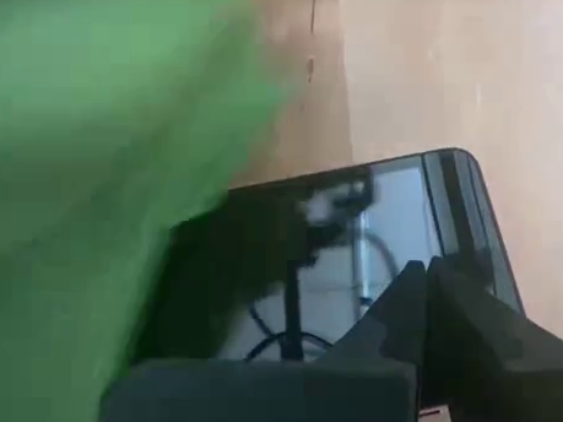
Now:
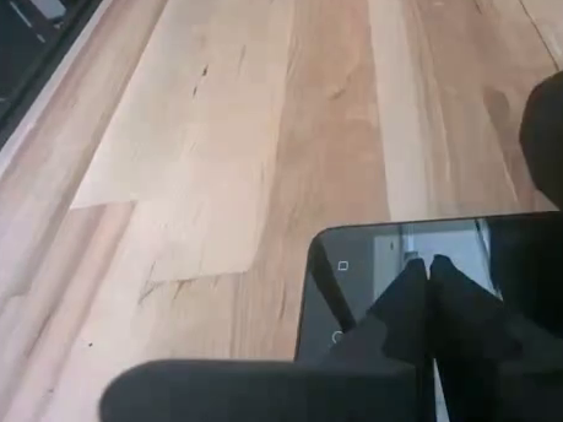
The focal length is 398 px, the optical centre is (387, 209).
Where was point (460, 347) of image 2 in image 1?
on the gripper
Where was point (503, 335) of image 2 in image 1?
on the gripper
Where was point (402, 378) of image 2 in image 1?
on the gripper
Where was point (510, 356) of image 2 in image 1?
on the gripper
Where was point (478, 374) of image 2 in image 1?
on the gripper
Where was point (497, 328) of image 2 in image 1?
on the gripper
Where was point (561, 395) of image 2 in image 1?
on the gripper
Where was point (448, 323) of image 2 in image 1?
on the gripper
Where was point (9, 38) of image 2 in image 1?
out of view
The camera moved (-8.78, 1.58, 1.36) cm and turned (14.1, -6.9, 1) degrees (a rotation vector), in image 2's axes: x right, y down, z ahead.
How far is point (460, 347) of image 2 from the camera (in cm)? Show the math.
Same point in image 1: it moves with the camera, so can't triangulate
Depth: about 7.5 cm
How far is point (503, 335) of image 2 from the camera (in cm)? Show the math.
Same point in image 1: it moves with the camera, so can't triangulate
Depth: about 6.5 cm
